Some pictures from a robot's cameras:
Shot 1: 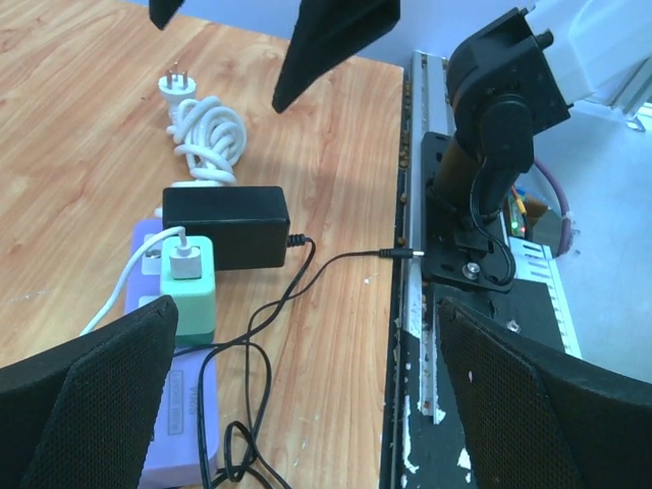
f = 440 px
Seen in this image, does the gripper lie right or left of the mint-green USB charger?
Right.

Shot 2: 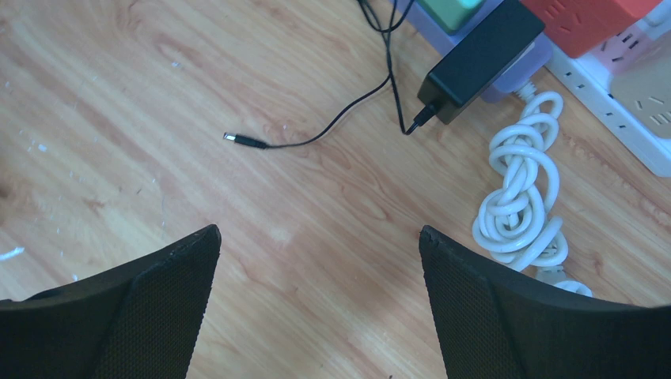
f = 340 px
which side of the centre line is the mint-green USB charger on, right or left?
Right.

